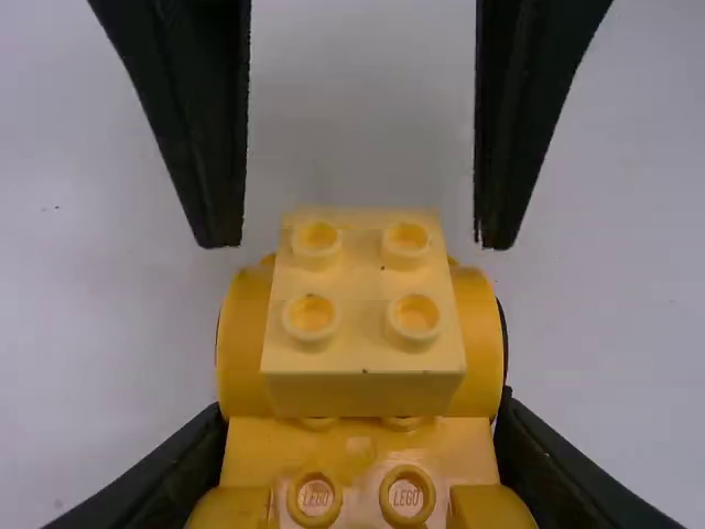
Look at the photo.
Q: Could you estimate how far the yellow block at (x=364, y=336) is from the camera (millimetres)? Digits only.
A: 73
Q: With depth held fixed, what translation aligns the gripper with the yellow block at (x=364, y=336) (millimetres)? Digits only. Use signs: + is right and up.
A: 0, 30
